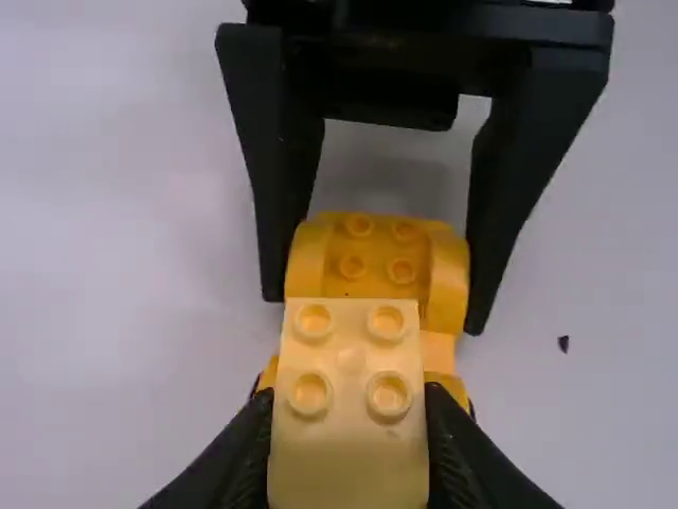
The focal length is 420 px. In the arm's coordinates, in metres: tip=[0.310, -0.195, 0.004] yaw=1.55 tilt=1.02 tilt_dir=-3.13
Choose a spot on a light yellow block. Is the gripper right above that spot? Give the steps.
Light yellow block: at (352, 356)
Going straight down, the gripper lands at: (350, 408)
Gap right in the picture ≈ 0.001 m
Gap up in the picture ≈ 0.010 m
Picture right, in the arm's axes = (cos(yaw), sin(yaw)) = (cos(1.55), sin(1.55)) = (0.021, 1.000)
Picture up, in the arm's axes = (-sin(yaw), cos(yaw)) = (-1.000, 0.021)
Move = gap right × picture right + gap up × picture up = 0.001 × (0.021, 1.000) + 0.010 × (-1.000, 0.021) = (-0.010, 0.001) m
New position = tip + move = (0.310, -0.195) + (-0.010, 0.001) = (0.300, -0.194) m
Distance to move = √((-0.010)² + 0.001²) = 0.010 m
Lined up (within 0.02 m)? 0.010 < 0.02, so yes
